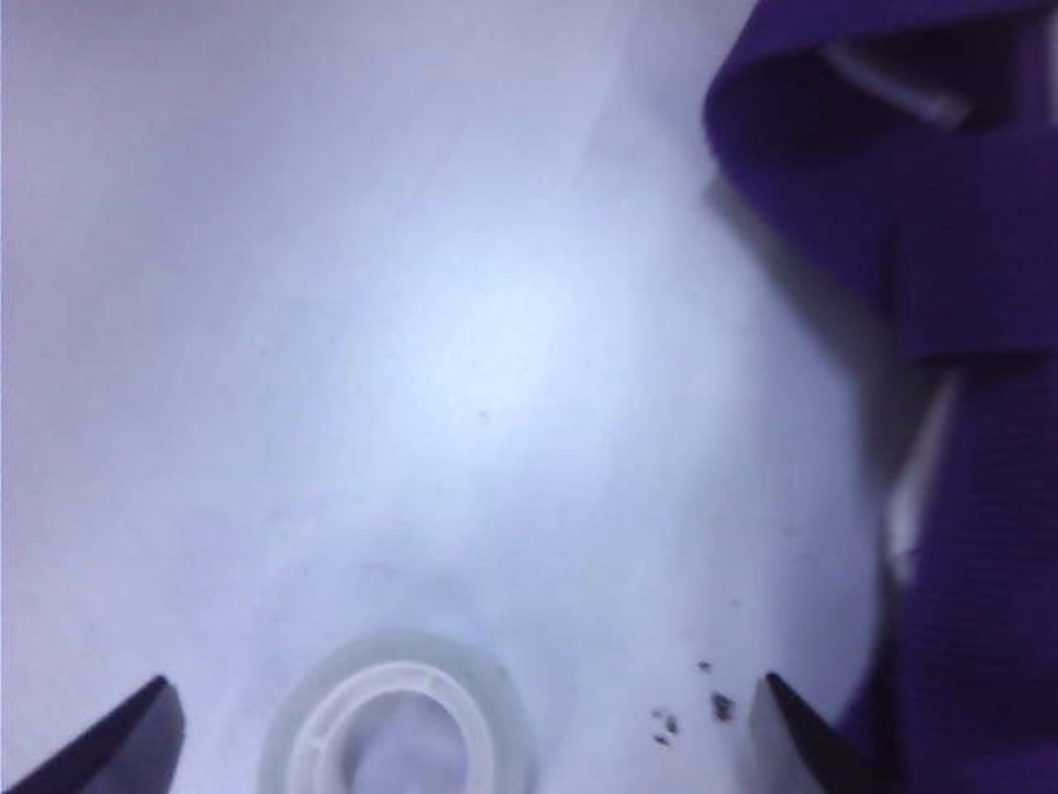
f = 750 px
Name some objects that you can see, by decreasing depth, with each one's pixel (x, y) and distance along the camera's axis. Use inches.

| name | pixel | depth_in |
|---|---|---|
| clear tape roll | [305, 751] | 5.8 |
| purple fabric strap | [951, 237] | 4.7 |

